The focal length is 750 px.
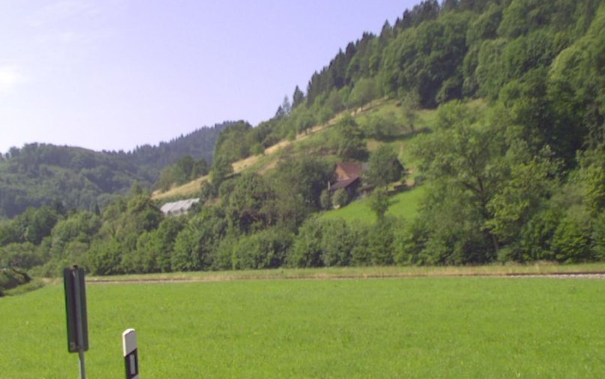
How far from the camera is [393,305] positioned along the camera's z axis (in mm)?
41051

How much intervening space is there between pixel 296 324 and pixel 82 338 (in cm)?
2702

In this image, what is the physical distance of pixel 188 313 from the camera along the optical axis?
47310mm

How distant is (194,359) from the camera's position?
87.3ft

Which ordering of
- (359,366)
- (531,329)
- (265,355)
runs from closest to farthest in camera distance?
(359,366)
(265,355)
(531,329)

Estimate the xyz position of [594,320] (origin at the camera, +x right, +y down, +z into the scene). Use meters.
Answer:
(11.79, 5.18, 30.70)

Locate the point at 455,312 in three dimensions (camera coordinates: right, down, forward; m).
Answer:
(7.31, 5.78, 35.96)

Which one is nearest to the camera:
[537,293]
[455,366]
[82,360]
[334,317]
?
[82,360]

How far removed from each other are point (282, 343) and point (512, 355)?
1042 centimetres

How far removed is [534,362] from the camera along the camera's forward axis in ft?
68.5

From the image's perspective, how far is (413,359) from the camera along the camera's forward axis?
23.9 metres

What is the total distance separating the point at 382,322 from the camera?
33.7 metres

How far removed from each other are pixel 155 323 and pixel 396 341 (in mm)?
18408

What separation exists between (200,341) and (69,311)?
24369 mm

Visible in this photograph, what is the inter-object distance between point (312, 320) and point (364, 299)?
11522mm

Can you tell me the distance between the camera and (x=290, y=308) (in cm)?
4498

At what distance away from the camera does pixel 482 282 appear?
5612cm

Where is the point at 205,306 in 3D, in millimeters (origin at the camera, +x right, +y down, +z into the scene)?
(-6982, 8123, 52483)

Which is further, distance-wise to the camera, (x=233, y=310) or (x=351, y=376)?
(x=233, y=310)

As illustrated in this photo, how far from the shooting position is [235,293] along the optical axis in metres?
63.7

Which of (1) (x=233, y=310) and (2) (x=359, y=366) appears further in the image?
(1) (x=233, y=310)

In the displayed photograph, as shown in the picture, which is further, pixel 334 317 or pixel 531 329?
pixel 334 317

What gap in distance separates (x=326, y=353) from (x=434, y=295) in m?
20.8
